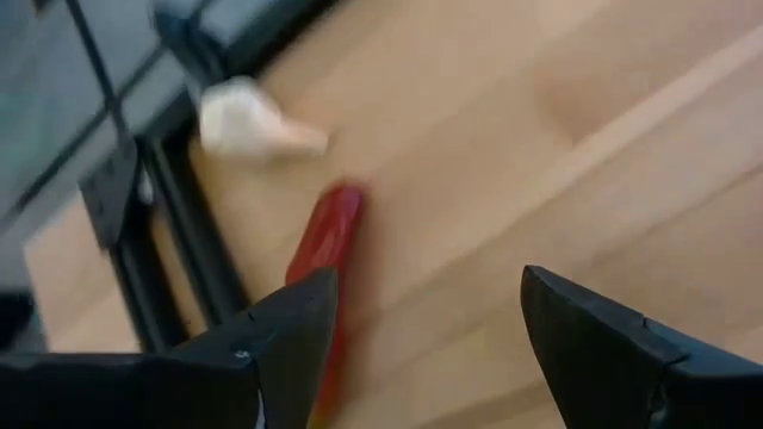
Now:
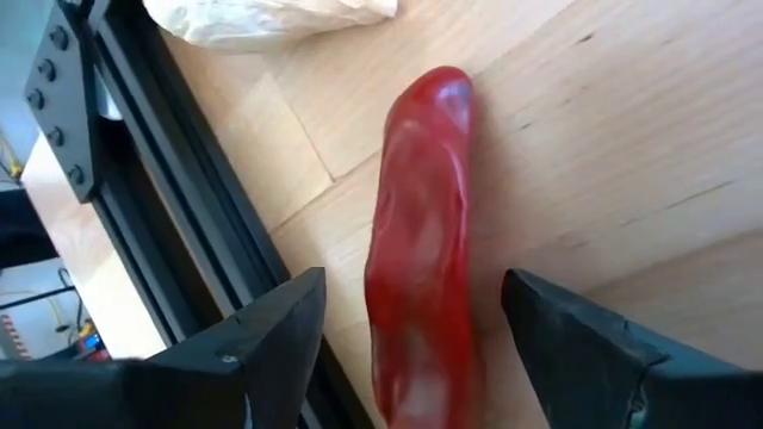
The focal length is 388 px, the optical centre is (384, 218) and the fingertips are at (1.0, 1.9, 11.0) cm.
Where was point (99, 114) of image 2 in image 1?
[135, 197]
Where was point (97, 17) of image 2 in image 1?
[157, 143]
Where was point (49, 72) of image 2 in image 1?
[110, 170]
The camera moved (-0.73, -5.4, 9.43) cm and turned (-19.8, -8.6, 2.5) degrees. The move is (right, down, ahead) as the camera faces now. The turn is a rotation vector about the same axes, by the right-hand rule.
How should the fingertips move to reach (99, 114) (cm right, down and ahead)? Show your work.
Match in image 1: (135, 197)
Lens distortion: small
Without the rotation = (135, 197) rotated by (19.8, 8.6, -2.5) degrees = (193, 72)
Shift in x = 193 - 99 = 94 px
Pixels from centre = 193 - 384 = -191 px
Depth = (focal length * move right - pixels from centre * move ahead) / shift = (388 * (-0.73) - (-191) * 9.43) / 94 = (-283.24 - (-1801.13)) / 94 = 1517.89 / 94 = 16.1 cm
Right of the camera ≈ -12.0 cm
Down from the camera ≈ -4.4 cm
Offset = (right, down, depth) - fingertips = (-12.0, -4.4, 16.1) - (1.0, 1.9, 11.0) = (-13.0, -6.3, 5.1) cm
Would closing now pinch that exact spot? no
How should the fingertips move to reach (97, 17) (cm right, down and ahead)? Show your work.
Match in image 1: (157, 143)
Lens distortion: small
Without the rotation = (157, 143) rotated by (19.8, 8.6, -2.5) degrees = (200, 10)
Shift in x = 200 - 97 = 103 px
Pixels from centre = 200 - 384 = -184 px
Depth = (focal length * move right - pixels from centre * move ahead) / shift = (388 * (-0.73) - (-184) * 9.43) / 103 = (-283.24 - (-1735.12)) / 103 = 1451.88 / 103 = 14.1 cm
Right of the camera ≈ -10.6 cm
Down from the camera ≈ -7.4 cm
Offset = (right, down, depth) - fingertips = (-10.6, -7.4, 14.1) - (1.0, 1.9, 11.0) = (-11.6, -9.3, 3.1) cm
Would closing now pinch that exact spot? no
